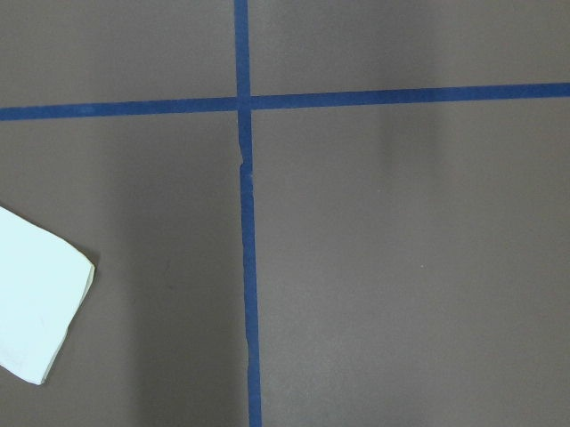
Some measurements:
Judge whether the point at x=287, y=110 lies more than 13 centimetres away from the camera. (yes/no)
yes

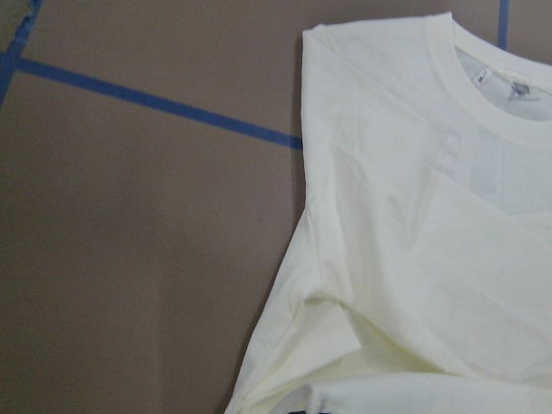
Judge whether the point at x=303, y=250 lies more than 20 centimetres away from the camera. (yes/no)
yes

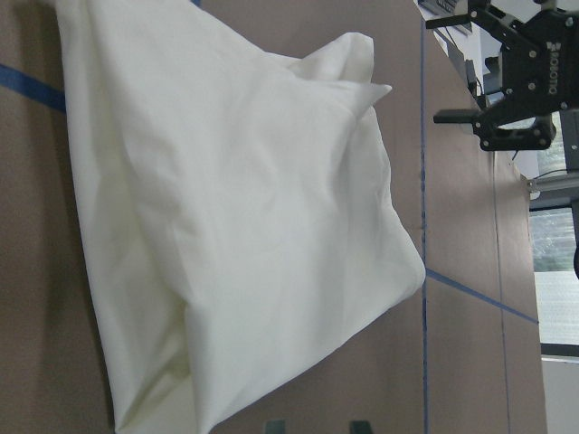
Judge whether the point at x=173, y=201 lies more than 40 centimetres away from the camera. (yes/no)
no

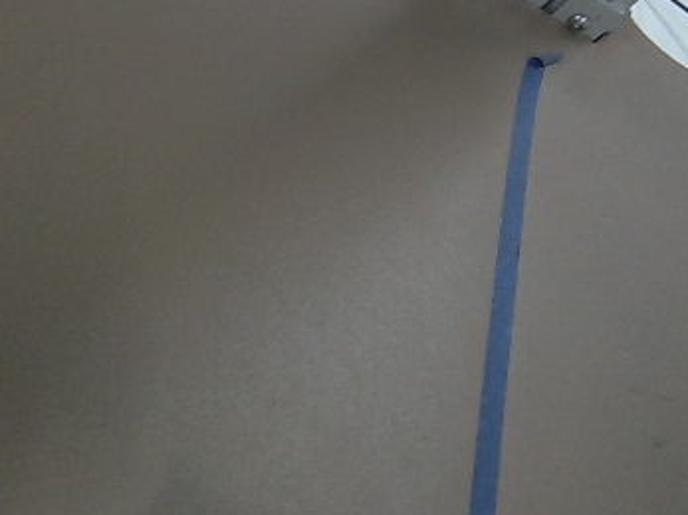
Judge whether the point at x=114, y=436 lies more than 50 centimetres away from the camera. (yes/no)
no

